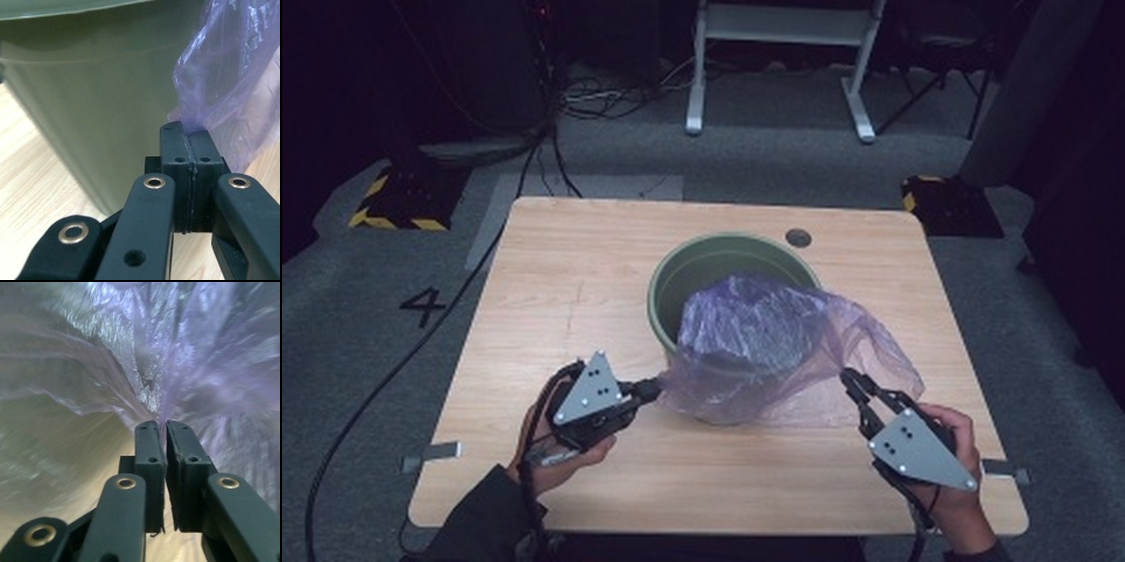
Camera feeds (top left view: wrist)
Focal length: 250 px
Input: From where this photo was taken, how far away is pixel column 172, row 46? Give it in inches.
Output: It's about 3.8 inches away.
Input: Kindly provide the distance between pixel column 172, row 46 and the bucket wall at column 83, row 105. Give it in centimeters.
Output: ~5.8 centimeters
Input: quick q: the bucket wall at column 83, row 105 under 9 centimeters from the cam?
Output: No.
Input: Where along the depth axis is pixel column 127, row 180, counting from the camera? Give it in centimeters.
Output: The camera is 18.3 centimeters from pixel column 127, row 180.
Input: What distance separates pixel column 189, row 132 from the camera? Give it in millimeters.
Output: Estimated at 109 millimeters.
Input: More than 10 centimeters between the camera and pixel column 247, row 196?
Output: No.
